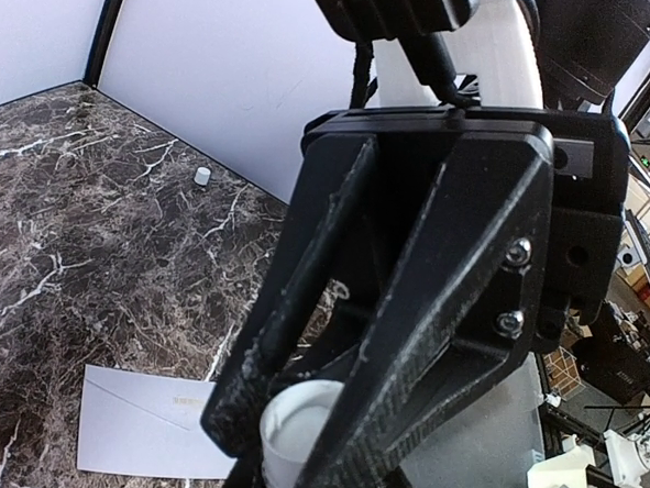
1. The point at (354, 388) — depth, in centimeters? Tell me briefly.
From where the picture was taken, the point at (354, 388) is about 6.3 cm away.
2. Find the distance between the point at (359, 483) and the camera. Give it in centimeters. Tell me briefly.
The point at (359, 483) has a depth from the camera of 6.3 cm.
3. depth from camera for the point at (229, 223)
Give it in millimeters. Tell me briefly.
The point at (229, 223) lies at roughly 590 mm from the camera.
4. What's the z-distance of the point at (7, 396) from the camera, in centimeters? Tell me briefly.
From where the picture was taken, the point at (7, 396) is about 24.0 cm away.
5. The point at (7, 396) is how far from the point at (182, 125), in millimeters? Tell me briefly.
The 3D distance between the point at (182, 125) and the point at (7, 396) comes to 652 mm.
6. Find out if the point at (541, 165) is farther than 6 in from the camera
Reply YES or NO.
NO
